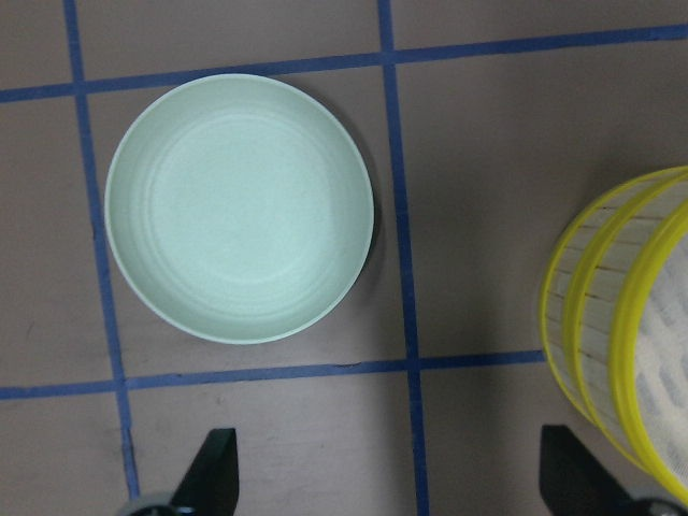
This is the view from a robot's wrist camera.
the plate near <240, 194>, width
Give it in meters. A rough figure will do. 0.20
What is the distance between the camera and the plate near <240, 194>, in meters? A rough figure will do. 0.39
